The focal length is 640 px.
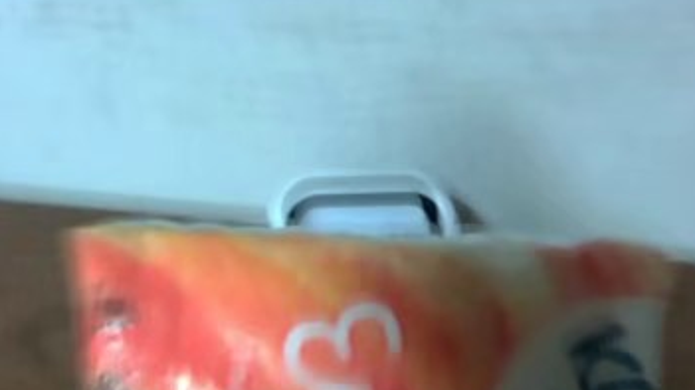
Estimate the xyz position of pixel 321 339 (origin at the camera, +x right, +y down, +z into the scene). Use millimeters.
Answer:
(-3, 15, 67)

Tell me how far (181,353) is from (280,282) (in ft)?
0.043

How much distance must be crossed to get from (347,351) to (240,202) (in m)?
0.329

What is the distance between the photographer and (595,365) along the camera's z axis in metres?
0.072

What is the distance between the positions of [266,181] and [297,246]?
300 mm

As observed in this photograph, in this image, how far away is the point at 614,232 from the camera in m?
0.347

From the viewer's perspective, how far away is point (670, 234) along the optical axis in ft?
1.119

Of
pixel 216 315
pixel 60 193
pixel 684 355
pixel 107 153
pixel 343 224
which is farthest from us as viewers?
pixel 60 193

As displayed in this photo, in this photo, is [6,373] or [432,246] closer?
[432,246]

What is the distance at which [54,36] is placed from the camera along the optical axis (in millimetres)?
327

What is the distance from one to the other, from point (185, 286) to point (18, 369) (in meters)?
0.334

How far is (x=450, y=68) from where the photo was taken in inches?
11.55

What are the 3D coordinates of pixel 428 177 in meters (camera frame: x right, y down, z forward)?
(0.043, -0.009, 0.343)

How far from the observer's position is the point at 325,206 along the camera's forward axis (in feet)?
0.981

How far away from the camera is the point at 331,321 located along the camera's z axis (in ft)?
0.223

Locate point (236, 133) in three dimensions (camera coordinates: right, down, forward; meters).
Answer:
(-0.060, -0.033, 0.350)

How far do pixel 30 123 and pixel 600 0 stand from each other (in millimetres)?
315

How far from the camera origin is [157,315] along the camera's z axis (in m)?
0.069

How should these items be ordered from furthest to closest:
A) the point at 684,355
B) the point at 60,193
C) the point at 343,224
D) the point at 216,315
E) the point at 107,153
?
the point at 60,193 → the point at 107,153 → the point at 684,355 → the point at 343,224 → the point at 216,315

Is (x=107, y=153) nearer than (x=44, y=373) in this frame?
No

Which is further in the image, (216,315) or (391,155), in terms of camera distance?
(391,155)

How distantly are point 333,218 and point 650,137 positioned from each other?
5.93 inches

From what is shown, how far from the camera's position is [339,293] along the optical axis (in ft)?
0.228
